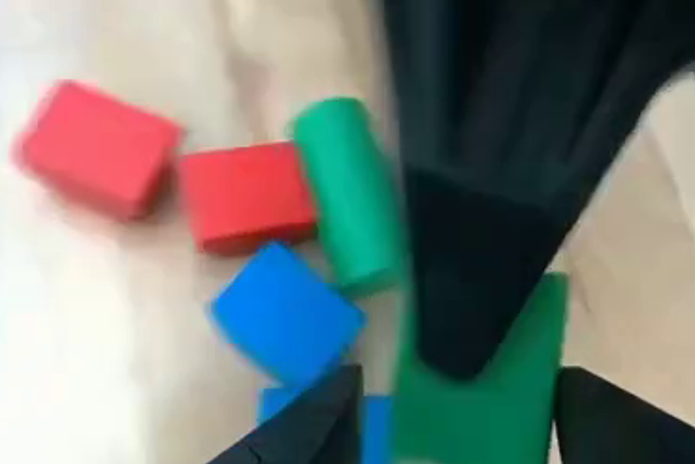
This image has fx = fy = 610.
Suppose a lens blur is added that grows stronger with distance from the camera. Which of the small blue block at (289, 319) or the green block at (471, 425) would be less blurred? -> The green block
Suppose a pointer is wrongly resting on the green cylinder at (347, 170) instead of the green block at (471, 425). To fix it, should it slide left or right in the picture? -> Right
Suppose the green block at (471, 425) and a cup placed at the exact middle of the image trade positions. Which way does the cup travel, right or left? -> Right
